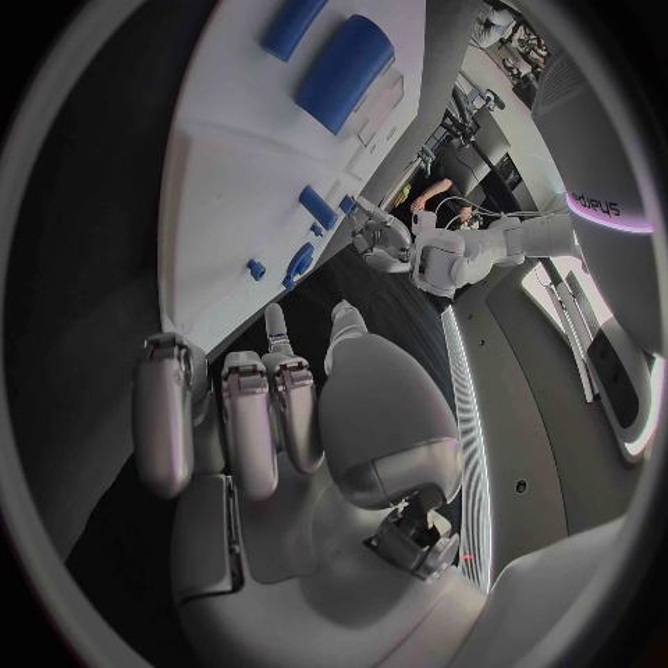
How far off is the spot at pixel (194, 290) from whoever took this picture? That's 4.2 in.
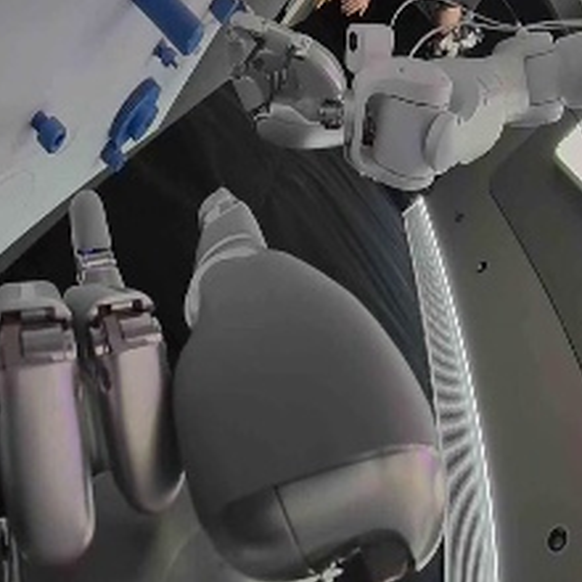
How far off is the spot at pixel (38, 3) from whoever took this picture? That's 3.2 in.
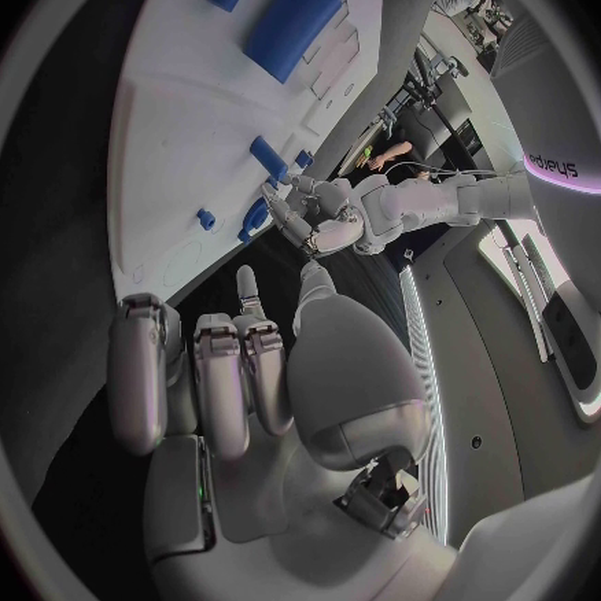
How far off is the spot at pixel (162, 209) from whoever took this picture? That's 4.0 in.
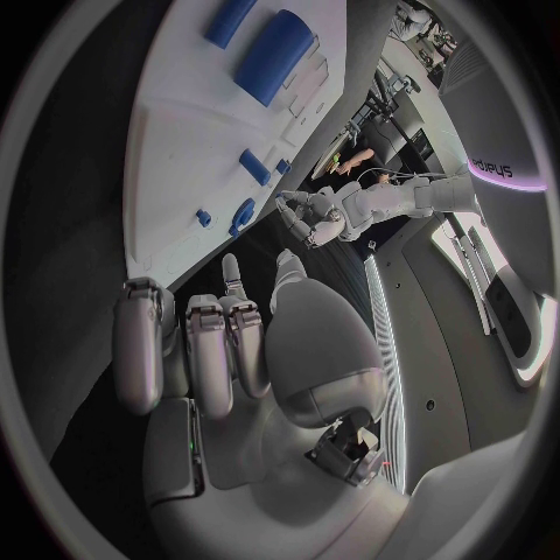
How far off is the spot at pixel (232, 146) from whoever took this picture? That's 5.1 in.
